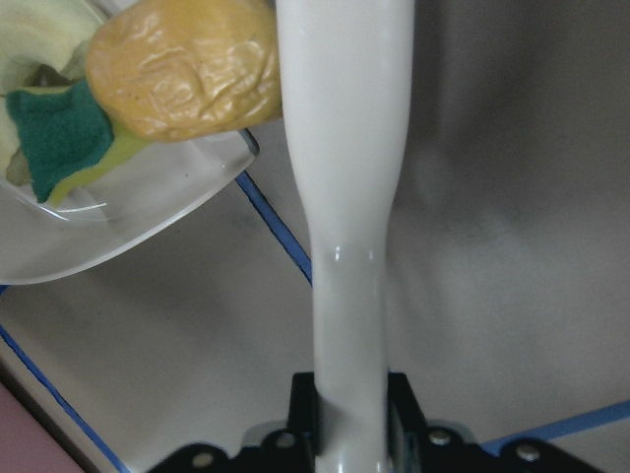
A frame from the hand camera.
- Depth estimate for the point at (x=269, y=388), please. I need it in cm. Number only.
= 27.7
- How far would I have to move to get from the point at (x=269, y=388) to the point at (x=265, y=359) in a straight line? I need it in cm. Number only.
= 2.1
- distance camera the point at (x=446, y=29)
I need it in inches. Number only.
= 7.1
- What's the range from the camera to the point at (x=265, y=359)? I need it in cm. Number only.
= 27.0
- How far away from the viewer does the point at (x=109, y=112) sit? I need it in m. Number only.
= 0.177
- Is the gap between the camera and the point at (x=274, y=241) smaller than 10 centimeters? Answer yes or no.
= No.
